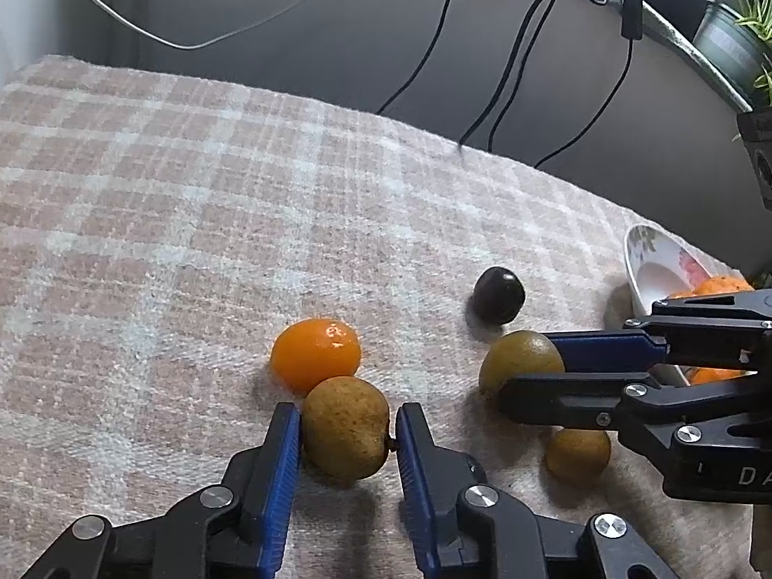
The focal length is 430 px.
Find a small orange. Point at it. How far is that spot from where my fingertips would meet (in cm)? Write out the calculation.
Where the fingertips would meet: pixel (348, 417), depth: about 13.1 cm
Small orange: pixel (316, 349), depth: about 13.3 cm
Ahead = object depth - fingertip depth = 13.3 - 13.1 = 0.2 cm
Right of the fingertips: about -1.0 cm
Down from the fingertips: about -2.1 cm
Total distance = sqrt(ahead^2 + right^2 + down^2) = sqrt(0.2^2 + (-1.0)^2 + (-2.1)^2) = 2.3 cm
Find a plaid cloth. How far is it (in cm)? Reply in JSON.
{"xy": [138, 230], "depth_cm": 15.7}
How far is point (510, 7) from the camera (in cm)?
32.1
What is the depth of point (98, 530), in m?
0.063
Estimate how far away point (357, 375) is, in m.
0.152
